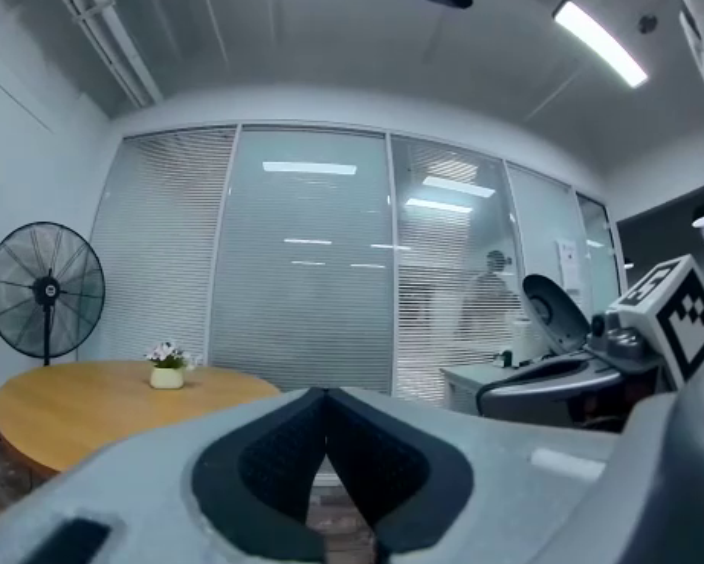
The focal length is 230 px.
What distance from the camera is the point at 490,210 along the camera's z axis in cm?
167.1

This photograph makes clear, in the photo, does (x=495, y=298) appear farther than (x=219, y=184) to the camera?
Yes

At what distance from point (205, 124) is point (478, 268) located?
7.483 feet

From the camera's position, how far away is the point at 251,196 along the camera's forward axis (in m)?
1.313

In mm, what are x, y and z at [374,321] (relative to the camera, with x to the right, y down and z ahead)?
(137, 235, 1355)

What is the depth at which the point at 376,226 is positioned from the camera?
4.735ft

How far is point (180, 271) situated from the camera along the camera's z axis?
1169mm

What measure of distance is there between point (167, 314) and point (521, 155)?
3.274 meters

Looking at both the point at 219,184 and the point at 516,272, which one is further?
the point at 516,272

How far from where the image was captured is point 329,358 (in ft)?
4.175

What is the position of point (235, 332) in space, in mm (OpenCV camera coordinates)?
(-652, 292, 1187)

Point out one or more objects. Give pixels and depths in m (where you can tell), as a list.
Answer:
- pedestal fan (45, 291)
- flower pot (167, 373): 0.645 m

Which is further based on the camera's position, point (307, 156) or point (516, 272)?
point (516, 272)

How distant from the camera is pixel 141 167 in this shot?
3.901 ft

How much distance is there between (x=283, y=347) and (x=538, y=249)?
2.168 metres

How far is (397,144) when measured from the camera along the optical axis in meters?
1.588

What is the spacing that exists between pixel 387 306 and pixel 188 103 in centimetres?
224.9

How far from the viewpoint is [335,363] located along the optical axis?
1.276m
